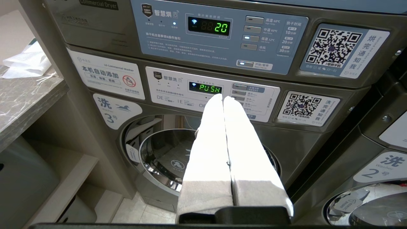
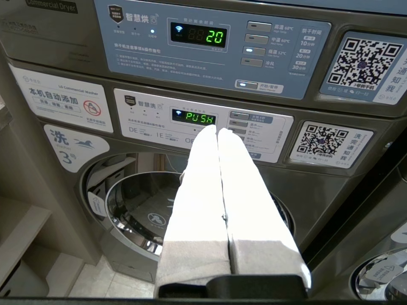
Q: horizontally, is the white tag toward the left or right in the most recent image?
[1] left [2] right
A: [2]
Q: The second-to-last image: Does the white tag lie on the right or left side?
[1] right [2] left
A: [1]
